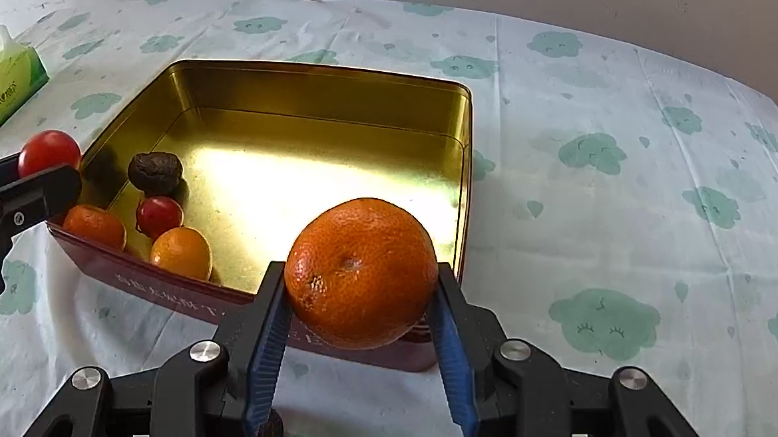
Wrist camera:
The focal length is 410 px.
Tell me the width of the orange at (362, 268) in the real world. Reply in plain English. The orange at (362, 268) is approximately 0.039 m in width.
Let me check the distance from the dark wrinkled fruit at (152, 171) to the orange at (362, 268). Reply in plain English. Straight-line distance, the dark wrinkled fruit at (152, 171) to the orange at (362, 268): 0.203 m.
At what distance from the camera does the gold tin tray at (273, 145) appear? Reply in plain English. Seen from the camera, the gold tin tray at (273, 145) lies at a depth of 0.301 m.
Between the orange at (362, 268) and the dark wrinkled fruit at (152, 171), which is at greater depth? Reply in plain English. Depth comparison of the orange at (362, 268) and the dark wrinkled fruit at (152, 171): the farther is the dark wrinkled fruit.
